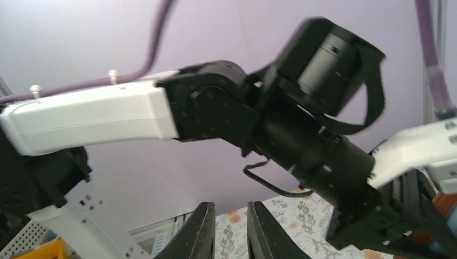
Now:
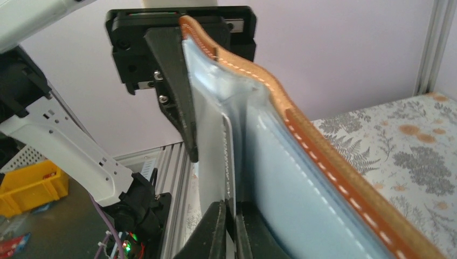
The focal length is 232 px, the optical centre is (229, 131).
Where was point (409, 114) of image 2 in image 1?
hidden
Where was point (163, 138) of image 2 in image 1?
[176, 207]
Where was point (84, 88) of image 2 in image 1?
[95, 163]
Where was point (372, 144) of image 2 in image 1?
hidden
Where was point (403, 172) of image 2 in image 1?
hidden
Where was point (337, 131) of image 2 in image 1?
hidden
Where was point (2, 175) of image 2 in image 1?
out of view
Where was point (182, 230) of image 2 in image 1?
out of view
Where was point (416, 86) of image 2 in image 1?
hidden
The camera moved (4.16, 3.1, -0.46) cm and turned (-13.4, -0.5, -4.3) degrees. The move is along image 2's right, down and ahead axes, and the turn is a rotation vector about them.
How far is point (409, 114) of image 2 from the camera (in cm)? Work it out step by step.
Match in image 1: hidden, so can't triangulate
Estimated depth ≈ 58.9 cm
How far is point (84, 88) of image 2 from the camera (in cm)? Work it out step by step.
Match in image 1: (95, 163)
Lens distortion: small
Without the rotation = (95, 163) rotated by (13.4, 0.5, 4.3) degrees = (98, 98)
Parallax in x = 98 − 84 = 14 px
Pixels from centre = 98 − 229 = -131 px
Depth = (focal length × move right − pixels from centre × move ahead) / parallax = (232 × 4.16 − (-131) × (-0.46)) / 14 = (965.12 − 60.26) / 14 = 904.86 / 14 = 64.6 cm
